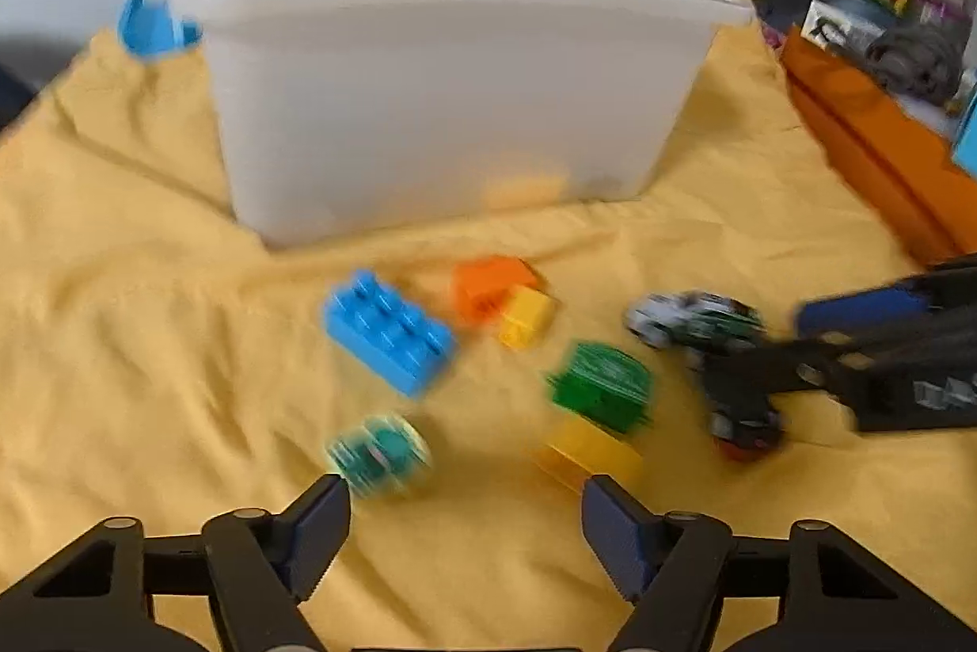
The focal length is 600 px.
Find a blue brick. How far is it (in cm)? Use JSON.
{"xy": [404, 345], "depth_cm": 21.1}
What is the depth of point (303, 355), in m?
0.222
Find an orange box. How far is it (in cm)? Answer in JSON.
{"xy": [484, 281], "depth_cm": 24.4}
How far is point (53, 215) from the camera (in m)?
0.251
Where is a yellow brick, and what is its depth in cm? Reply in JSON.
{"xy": [527, 310], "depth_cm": 23.4}
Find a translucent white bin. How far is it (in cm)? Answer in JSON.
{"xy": [408, 59], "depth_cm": 20.4}
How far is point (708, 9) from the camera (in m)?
0.219
